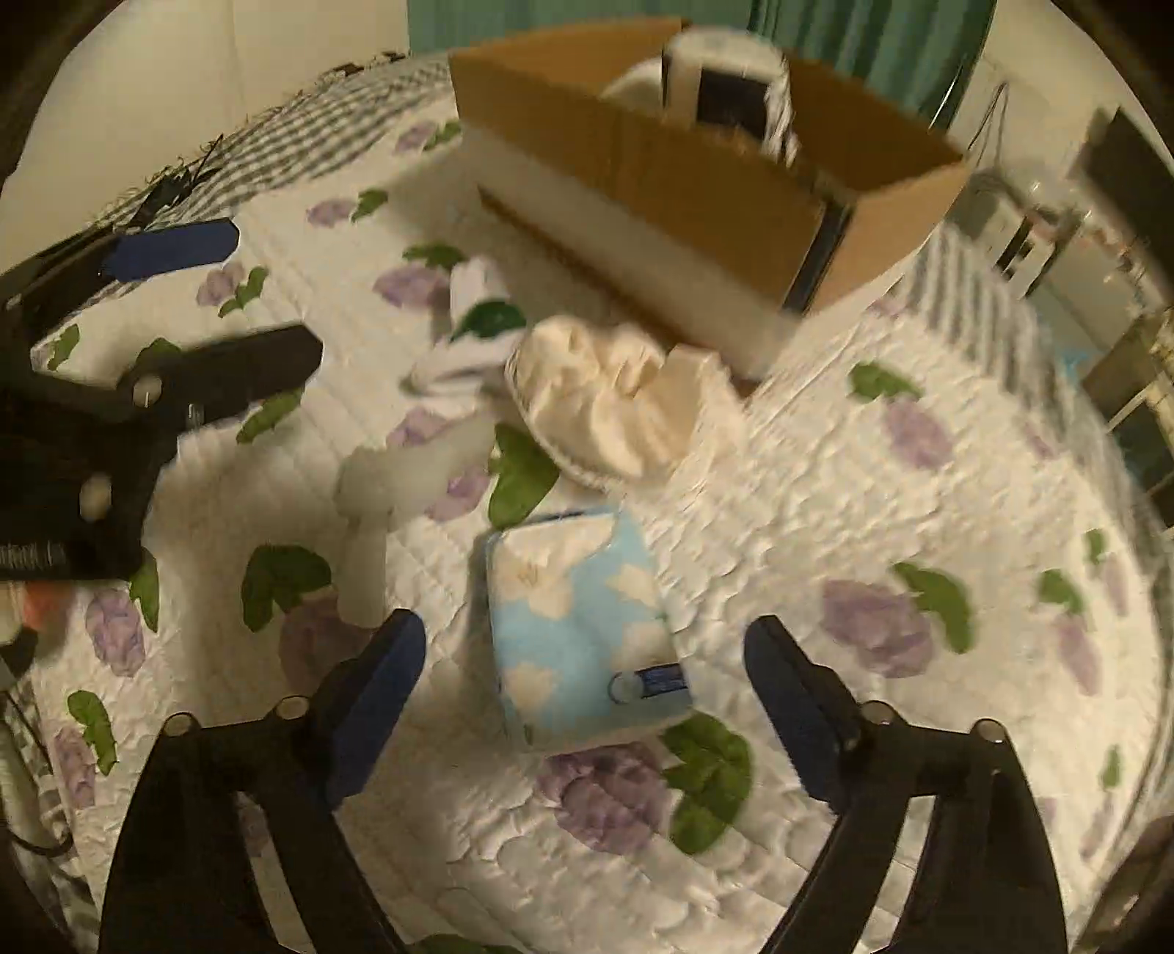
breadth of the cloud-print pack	2.1 inches
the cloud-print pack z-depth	5.0 inches
